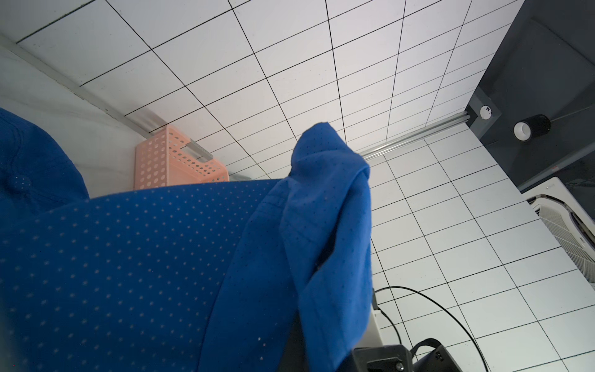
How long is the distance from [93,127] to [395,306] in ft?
2.716

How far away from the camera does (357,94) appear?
57.9cm

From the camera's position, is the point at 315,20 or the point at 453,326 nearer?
the point at 315,20

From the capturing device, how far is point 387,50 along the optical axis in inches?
19.01

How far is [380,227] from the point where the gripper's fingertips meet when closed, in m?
0.700

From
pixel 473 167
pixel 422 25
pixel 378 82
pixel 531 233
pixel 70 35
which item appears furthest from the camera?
pixel 473 167

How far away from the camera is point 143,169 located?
39.6cm

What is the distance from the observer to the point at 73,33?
0.998 feet

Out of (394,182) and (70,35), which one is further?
(394,182)

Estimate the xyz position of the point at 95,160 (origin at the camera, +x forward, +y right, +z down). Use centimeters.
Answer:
(34.6, -35.2, -4.1)

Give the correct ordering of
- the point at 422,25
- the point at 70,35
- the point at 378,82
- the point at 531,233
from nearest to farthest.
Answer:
the point at 70,35, the point at 422,25, the point at 378,82, the point at 531,233

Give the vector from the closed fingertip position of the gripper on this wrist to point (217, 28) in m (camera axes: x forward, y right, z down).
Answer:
(0.255, -0.152, -0.299)

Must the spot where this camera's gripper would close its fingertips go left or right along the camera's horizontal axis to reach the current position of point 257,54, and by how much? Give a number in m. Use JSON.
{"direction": "left", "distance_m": 0.098}

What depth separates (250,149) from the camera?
65.4cm

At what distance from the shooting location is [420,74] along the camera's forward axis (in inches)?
22.99

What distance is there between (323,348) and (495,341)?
2.567ft

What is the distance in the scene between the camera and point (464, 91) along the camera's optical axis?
0.713 metres

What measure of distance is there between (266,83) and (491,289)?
80.8 cm

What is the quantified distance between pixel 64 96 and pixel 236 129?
30.6cm

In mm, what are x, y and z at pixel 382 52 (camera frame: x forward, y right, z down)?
(483, 171, -292)

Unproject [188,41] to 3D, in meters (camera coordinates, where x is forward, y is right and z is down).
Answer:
(0.354, -0.202, -0.232)

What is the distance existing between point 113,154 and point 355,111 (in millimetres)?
584

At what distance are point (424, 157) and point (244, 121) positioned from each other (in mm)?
660

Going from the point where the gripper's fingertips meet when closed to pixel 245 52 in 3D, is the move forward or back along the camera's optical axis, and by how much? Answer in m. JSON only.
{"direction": "forward", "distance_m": 0.302}

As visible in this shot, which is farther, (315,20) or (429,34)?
(429,34)

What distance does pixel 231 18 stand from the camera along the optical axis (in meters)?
0.344

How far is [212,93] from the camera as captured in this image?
456mm
